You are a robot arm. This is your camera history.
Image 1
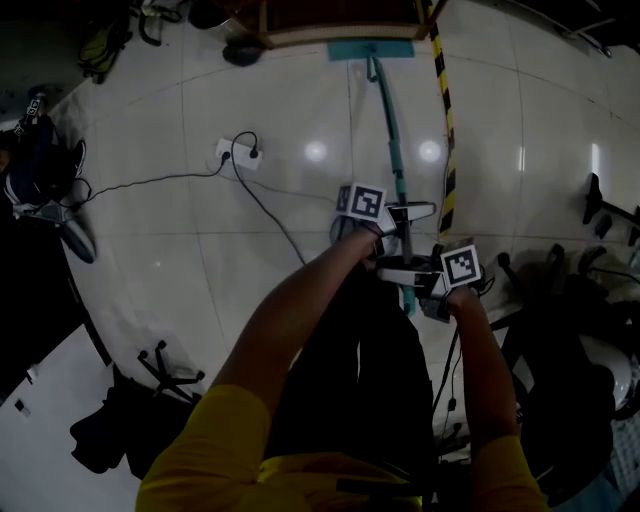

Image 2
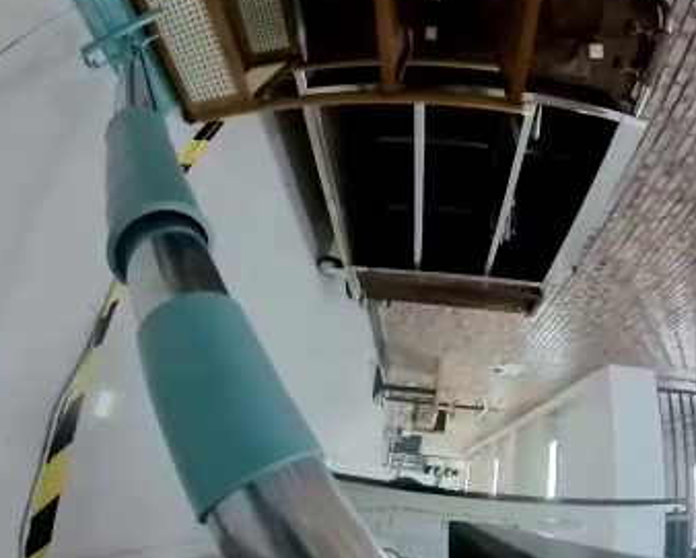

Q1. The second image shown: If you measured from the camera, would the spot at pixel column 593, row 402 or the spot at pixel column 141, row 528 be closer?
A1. spot at pixel column 141, row 528

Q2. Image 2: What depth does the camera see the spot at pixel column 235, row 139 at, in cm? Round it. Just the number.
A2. 83

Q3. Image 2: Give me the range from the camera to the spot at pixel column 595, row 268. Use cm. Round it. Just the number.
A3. 161

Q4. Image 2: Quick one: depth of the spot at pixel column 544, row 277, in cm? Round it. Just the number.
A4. 112

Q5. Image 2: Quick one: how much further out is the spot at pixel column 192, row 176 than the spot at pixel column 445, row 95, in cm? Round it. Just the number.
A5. 18

